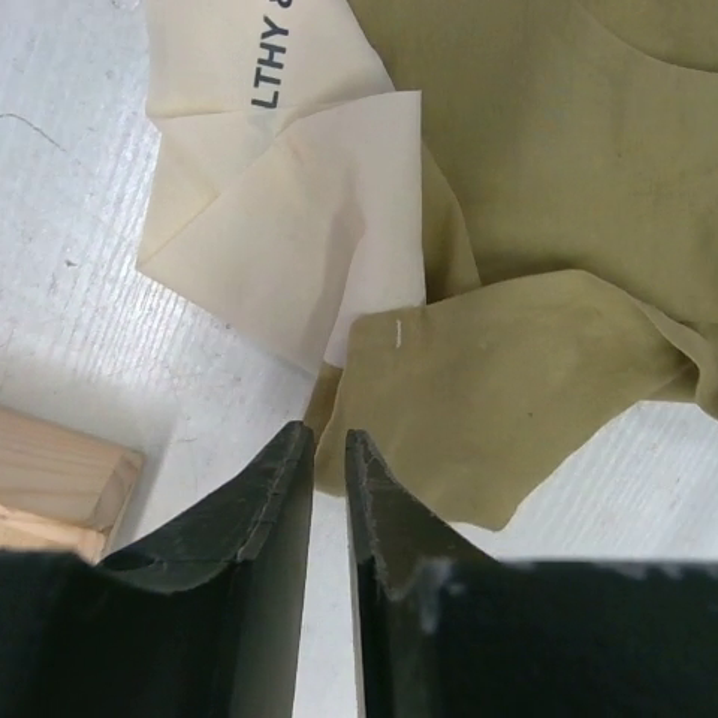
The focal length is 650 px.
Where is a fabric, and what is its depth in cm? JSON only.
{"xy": [284, 216], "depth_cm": 18.2}
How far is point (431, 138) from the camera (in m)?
0.18
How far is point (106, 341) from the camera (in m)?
0.20
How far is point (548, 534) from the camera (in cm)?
23.6
